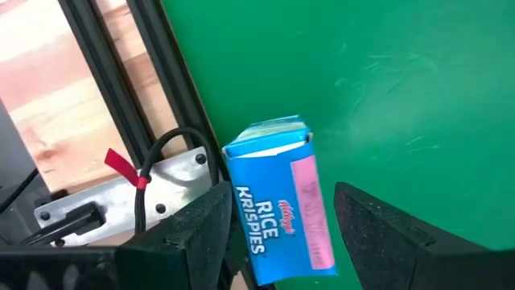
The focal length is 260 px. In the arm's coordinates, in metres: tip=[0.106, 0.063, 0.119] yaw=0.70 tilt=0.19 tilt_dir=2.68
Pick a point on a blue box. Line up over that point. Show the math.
Blue box: pixel (269, 154)
Where the gripper would land: (283, 187)
Offset right in the picture ≈ -0.006 m
Offset up in the picture ≈ 0.014 m
Picture right, in the arm's axes = (cos(yaw), sin(yaw)) = (cos(0.70), sin(0.70)) = (0.765, 0.644)
Picture up, in the arm's axes = (-sin(yaw), cos(yaw)) = (-0.644, 0.765)
Move = offset right × picture right + offset up × picture up = -0.006 × (0.765, 0.644) + 0.014 × (-0.644, 0.765) = (-0.014, 0.007) m
New position = tip + move = (0.106, 0.063) + (-0.014, 0.007) = (0.092, 0.070) m
Distance to move = √((-0.014)² + 0.007²) = 0.016 m
Lined up before moving (within 0.02 m)? 0.016 < 0.02, so yes
